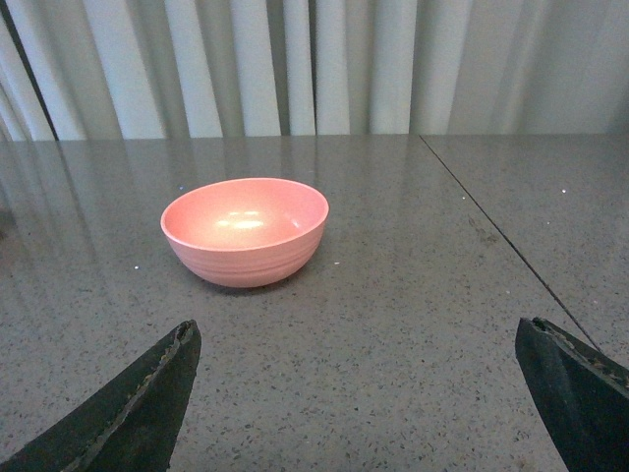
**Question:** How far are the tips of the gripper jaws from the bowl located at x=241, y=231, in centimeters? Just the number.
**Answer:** 30.3

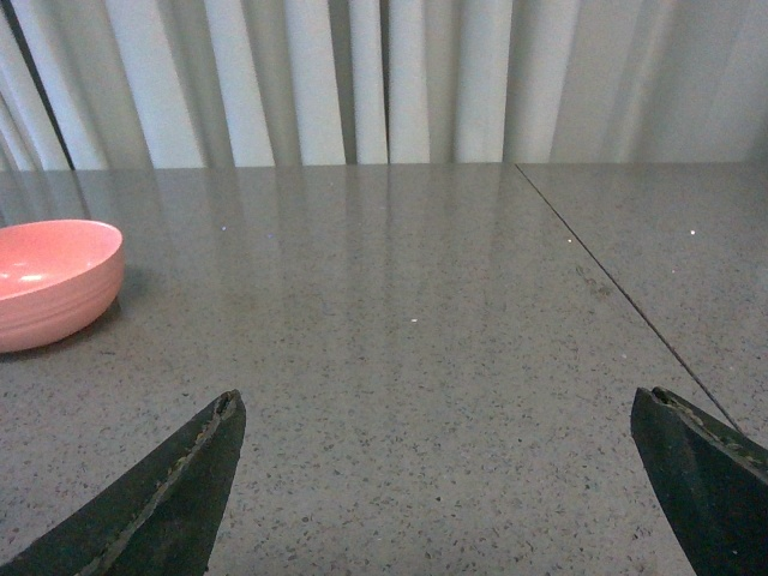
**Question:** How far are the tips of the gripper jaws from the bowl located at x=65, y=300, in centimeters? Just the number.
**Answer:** 29.0

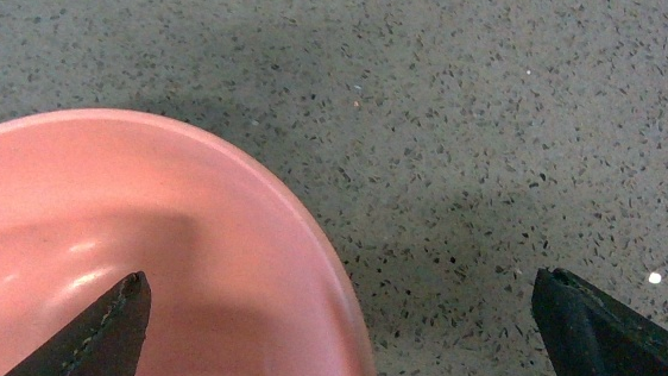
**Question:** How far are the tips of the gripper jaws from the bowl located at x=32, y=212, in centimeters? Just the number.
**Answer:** 9.2

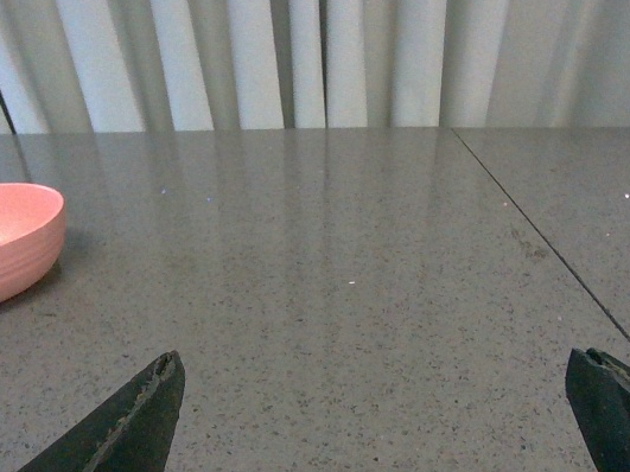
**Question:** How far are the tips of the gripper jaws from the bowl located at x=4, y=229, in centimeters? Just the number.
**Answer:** 39.4

